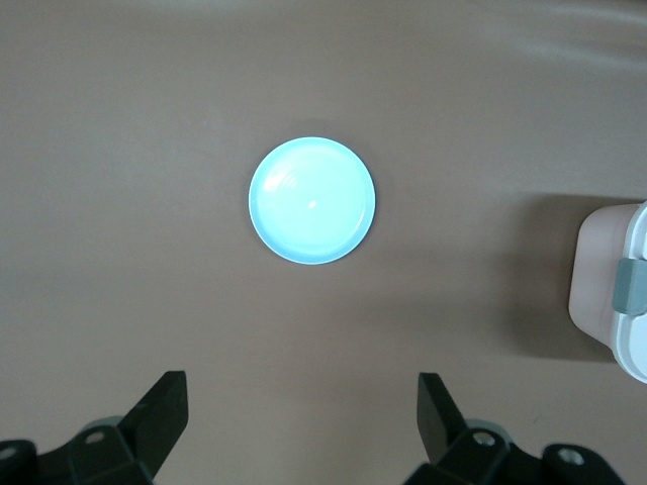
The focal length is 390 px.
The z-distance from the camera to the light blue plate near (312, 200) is 59 cm.
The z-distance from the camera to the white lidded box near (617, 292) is 46 cm.
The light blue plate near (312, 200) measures 19 cm across.
